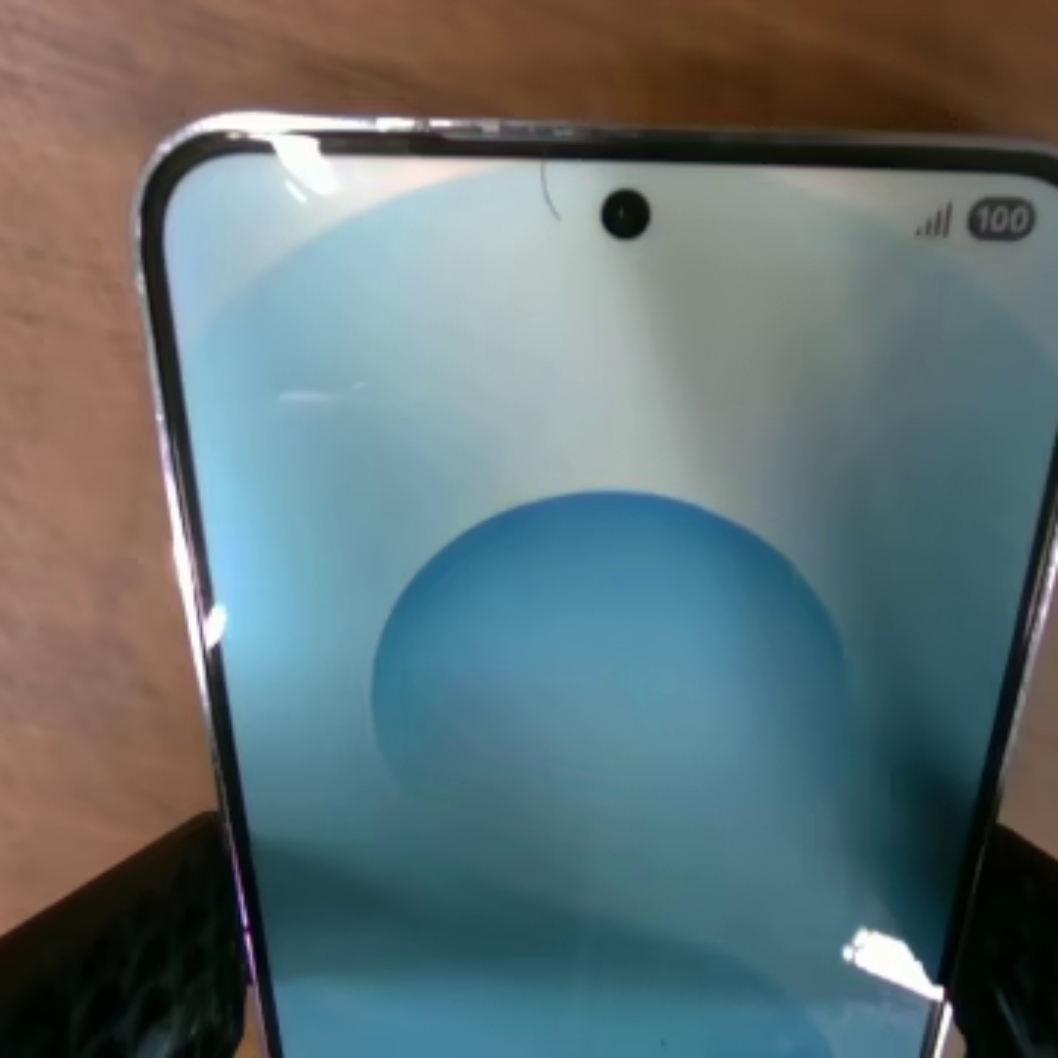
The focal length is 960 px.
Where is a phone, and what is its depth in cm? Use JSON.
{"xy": [624, 395], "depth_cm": 6.8}
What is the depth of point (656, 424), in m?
0.069
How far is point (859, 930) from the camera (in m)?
0.087
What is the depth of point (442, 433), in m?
0.069
